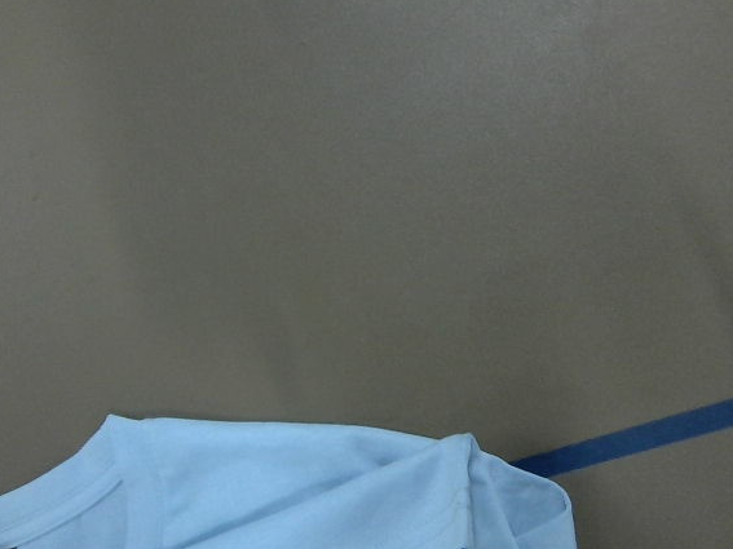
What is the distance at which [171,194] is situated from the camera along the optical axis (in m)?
0.277

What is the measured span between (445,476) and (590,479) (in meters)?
0.056

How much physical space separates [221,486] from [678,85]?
0.249m

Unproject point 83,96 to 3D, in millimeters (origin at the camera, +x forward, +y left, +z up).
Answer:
(290, 135, 85)

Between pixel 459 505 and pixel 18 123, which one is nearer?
pixel 459 505

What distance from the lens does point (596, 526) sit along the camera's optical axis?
22.7 centimetres

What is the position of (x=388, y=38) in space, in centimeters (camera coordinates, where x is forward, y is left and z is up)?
(25.5, -0.9, 10.1)

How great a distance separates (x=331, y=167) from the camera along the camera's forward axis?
0.259 metres

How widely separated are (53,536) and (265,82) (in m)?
0.232

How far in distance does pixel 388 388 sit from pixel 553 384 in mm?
67

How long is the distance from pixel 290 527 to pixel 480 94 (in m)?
0.197

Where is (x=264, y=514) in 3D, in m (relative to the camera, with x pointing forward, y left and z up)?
(0.257, 0.044, -0.104)

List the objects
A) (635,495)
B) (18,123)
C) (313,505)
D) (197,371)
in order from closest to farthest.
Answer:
(635,495), (313,505), (197,371), (18,123)

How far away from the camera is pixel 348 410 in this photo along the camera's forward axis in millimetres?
252

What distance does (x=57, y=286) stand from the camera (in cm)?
29.0

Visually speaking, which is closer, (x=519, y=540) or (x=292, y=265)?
(x=519, y=540)

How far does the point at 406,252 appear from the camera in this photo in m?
0.249

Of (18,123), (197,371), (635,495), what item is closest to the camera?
(635,495)

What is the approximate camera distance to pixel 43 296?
292 millimetres

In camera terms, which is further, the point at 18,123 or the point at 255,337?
the point at 18,123

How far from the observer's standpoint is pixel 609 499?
22.6 centimetres

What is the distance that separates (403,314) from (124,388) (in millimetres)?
135

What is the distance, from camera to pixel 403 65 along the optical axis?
0.830 ft
